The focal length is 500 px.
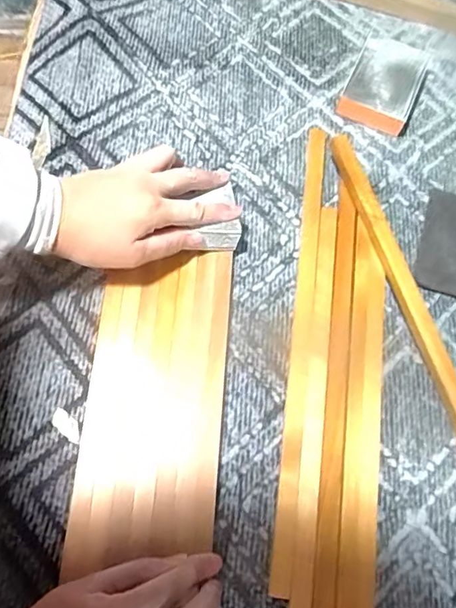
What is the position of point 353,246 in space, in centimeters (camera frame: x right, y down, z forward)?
(11.5, -5.2, 45.5)

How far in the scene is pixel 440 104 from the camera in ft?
1.78

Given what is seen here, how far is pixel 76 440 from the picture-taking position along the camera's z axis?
391 millimetres

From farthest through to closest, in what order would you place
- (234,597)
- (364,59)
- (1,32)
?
(1,32) → (364,59) → (234,597)

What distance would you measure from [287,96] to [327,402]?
12.91 inches

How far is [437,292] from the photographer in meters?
0.45

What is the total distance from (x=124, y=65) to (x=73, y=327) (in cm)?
29.1

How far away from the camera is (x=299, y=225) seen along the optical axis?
1.556ft

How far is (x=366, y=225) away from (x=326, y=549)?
27.3 centimetres

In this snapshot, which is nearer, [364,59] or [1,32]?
[364,59]

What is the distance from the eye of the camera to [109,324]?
429 millimetres

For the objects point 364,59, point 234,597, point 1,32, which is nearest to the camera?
point 234,597

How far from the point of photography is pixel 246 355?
0.43 meters

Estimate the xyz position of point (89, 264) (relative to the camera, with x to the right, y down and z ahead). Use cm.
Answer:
(-10.8, -3.1, 38.9)

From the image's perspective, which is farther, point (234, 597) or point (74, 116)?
point (74, 116)

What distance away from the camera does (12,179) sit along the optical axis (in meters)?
0.34

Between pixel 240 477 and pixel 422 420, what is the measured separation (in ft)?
0.52

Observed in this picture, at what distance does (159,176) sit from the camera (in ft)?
1.32

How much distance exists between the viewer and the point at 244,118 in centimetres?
52.0

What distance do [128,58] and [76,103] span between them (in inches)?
3.13

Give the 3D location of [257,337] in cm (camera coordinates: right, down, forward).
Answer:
(2.6, 2.9, 43.6)

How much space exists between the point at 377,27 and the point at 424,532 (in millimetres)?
535

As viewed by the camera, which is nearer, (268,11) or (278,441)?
(278,441)
